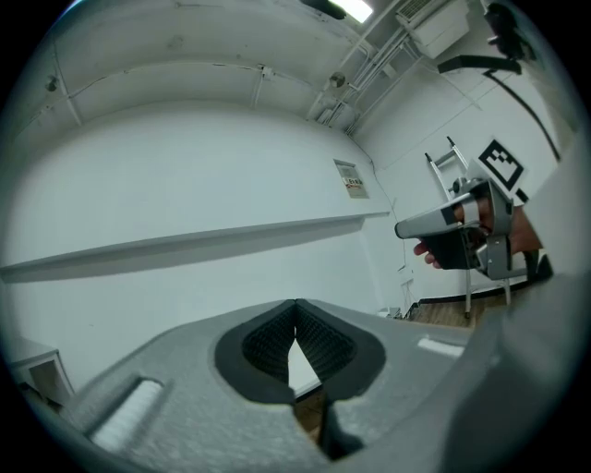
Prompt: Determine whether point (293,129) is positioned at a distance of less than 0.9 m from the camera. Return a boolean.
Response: false

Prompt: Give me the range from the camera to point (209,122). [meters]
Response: 0.958 m

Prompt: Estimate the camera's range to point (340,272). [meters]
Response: 1.261 m

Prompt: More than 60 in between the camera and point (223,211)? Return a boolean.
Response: false

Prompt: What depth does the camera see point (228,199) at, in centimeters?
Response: 85.0 cm

